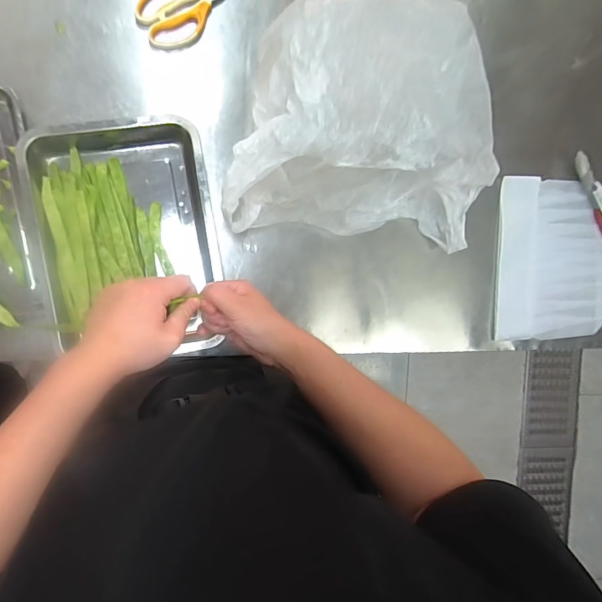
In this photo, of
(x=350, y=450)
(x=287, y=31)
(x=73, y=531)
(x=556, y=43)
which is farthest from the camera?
(x=556, y=43)

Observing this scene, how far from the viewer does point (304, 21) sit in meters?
0.510

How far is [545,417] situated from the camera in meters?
1.933

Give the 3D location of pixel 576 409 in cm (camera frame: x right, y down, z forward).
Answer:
(126.4, 52.1, 200.3)

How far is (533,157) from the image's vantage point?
81.5 cm

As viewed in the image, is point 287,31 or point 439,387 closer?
point 287,31

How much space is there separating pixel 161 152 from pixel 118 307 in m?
0.368

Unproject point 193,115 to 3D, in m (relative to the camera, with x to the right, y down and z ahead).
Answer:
(-0.175, -0.290, 0.647)

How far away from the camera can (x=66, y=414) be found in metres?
0.333

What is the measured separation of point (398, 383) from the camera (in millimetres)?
1644

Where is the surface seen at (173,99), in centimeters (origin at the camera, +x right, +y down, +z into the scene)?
(-20.6, -31.5, 64.6)

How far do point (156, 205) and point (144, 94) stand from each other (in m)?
0.171

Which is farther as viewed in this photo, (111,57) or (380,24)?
(111,57)

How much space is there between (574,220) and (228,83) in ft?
2.227

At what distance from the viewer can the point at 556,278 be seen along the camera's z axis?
0.829 m

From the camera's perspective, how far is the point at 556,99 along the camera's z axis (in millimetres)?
761

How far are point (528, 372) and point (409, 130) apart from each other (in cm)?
164.1

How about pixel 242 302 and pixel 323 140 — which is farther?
pixel 323 140

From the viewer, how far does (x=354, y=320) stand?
0.730 m

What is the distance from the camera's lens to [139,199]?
632mm

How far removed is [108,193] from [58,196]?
7.2cm

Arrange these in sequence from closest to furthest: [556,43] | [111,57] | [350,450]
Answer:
[350,450] → [111,57] → [556,43]

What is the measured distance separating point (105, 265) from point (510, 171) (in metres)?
0.732
